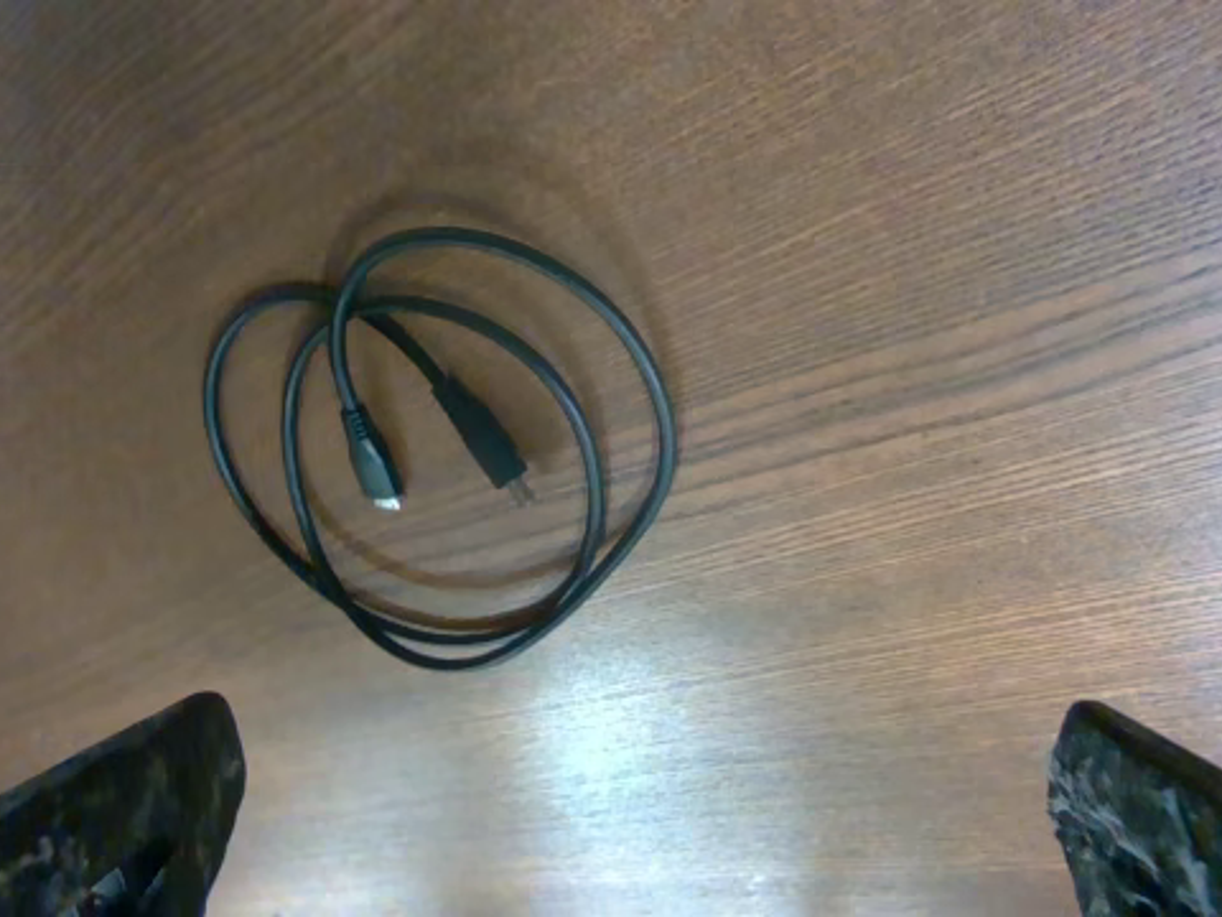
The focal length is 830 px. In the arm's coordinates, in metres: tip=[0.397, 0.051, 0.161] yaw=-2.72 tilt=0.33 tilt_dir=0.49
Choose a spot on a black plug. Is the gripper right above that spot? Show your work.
Black plug: at (490, 444)
Going straight down, the gripper lands at: (838, 334)
Error right in the picture ≈ -0.112 m
Error up in the picture ≈ -0.049 m
Picture right, in the arm's axes = (cos(yaw), sin(yaw)) = (cos(-2.72), sin(-2.72)) = (-0.912, -0.409)
Picture up, in the arm's axes = (-sin(yaw), cos(yaw)) = (0.409, -0.912)
Move = error right · picture right + error up · picture up = -0.112 · (-0.912, -0.409) + (-0.049) · (0.409, -0.912) = (0.082, 0.090) m
Goal = tip + move = (0.397, 0.051) + (0.082, 0.090) = (0.479, 0.141) m
Length of the move = √(0.082² + 0.090²) = 0.122 m
Lined up (within 0.02 m)? 0.122 ≥ 0.02, so no
